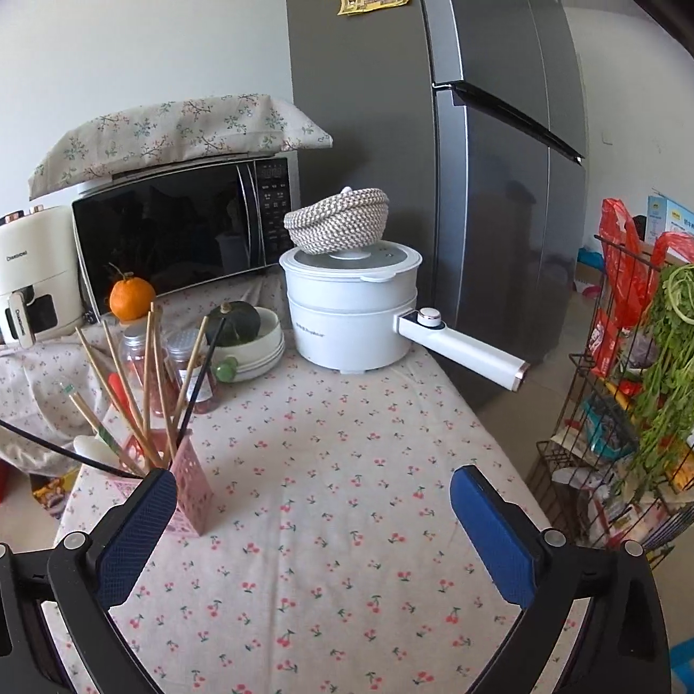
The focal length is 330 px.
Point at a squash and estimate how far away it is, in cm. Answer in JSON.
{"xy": [243, 319], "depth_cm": 53.3}
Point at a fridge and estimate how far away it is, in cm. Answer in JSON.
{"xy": [450, 107], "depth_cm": 39.4}
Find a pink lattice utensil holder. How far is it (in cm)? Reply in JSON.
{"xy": [189, 517], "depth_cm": 29.7}
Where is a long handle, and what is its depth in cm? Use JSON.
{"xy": [465, 350], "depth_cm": 40.9}
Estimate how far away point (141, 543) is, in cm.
7.8
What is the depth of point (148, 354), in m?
0.292
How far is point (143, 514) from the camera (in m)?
0.082
